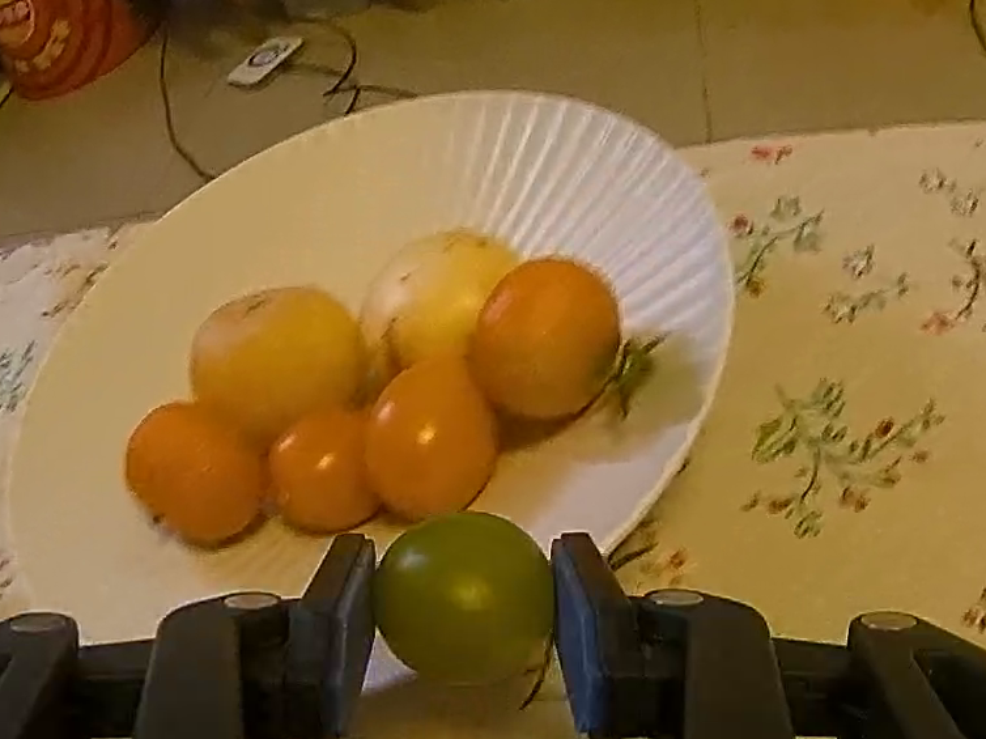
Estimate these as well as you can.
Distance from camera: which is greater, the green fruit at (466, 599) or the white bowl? the white bowl
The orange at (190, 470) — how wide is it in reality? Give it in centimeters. 3.9 cm
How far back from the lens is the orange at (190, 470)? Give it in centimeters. 23.3 cm
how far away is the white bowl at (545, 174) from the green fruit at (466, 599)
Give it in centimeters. 18.2 cm
